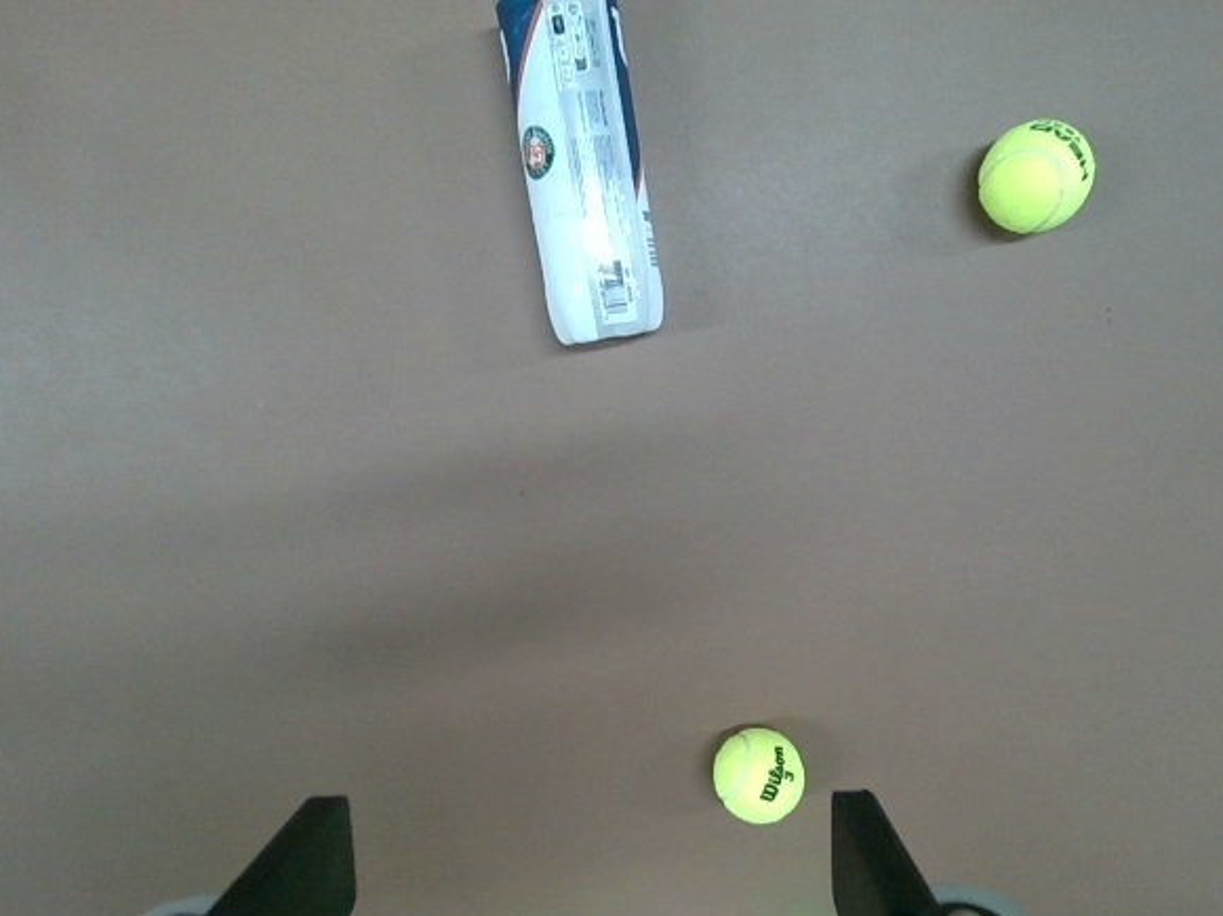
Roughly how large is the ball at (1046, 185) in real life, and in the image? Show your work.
Real size ≈ 6.5 cm
Opposite edges: (999, 138), (1074, 213)
Size in the image = √((1074 - 999)² + (213 - 138)²) = 106 px
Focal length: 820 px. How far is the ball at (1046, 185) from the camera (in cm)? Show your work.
Depth = focal length · real size / size in the image = 820 · 6.5 / 106 = 50.3 cm
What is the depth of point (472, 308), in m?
0.569
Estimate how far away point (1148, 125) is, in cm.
53.2
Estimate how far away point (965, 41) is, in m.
0.522
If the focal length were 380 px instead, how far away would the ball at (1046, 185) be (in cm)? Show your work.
Depth = focal length · real size / size in the image = 380 · 6.5 / 106 = 23.3 cm
